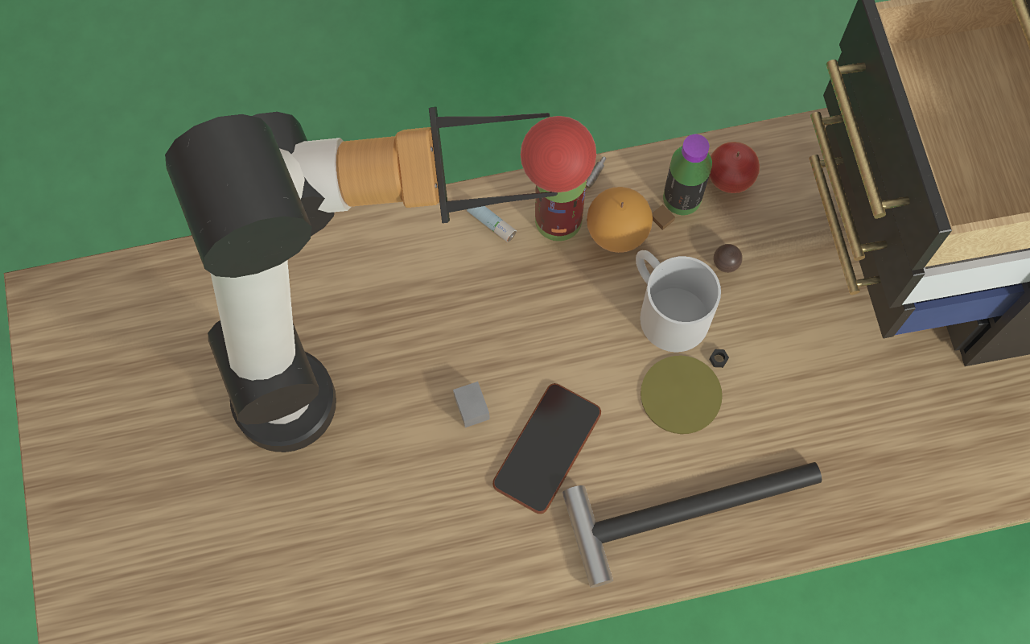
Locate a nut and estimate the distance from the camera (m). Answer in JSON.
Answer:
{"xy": [718, 352], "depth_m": 1.545}

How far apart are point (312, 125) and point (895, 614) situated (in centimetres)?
138.4

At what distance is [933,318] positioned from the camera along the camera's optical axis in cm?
140.6

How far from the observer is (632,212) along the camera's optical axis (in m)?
1.54

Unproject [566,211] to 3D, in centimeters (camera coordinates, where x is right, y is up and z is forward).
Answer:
(6.0, 12.9, 152.5)

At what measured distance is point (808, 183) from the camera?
1629 millimetres

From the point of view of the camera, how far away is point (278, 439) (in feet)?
4.86

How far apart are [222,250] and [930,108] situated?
715 millimetres

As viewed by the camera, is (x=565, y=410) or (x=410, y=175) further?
(x=565, y=410)

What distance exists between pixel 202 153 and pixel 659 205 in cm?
72.9

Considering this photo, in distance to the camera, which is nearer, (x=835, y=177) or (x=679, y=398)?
(x=835, y=177)

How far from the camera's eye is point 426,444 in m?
1.51

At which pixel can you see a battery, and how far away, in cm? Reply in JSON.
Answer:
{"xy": [493, 222], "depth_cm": 159.3}

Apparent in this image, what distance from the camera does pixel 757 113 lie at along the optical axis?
252.9 centimetres

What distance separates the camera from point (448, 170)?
248.9 centimetres

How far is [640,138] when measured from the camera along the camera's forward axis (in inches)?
98.89

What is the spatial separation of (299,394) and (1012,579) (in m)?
1.40

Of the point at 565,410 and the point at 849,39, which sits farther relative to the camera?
the point at 565,410

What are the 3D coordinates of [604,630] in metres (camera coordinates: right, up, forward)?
(0.150, -0.515, 2.189)
